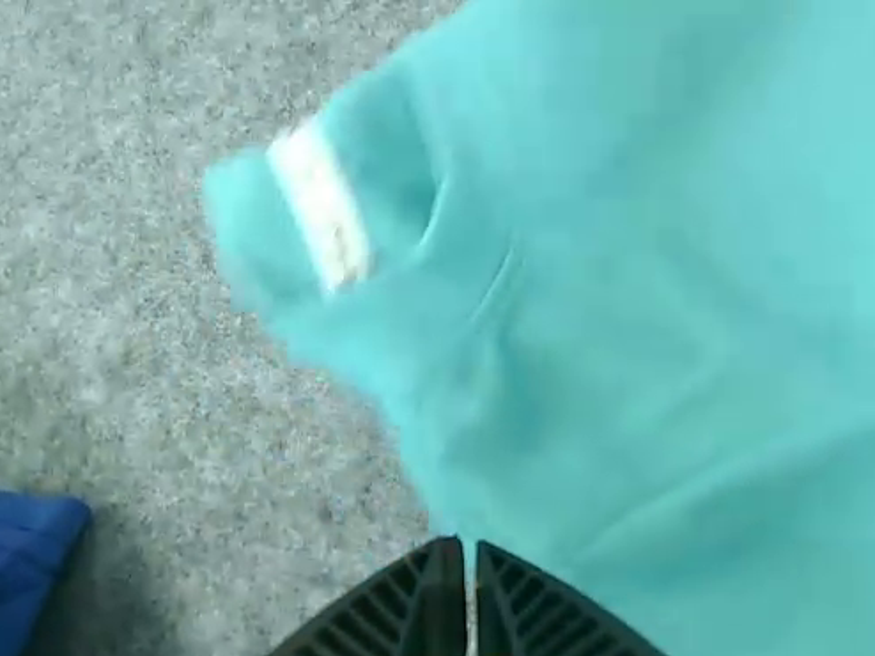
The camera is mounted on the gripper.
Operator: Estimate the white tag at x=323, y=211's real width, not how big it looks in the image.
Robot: 1.5 cm
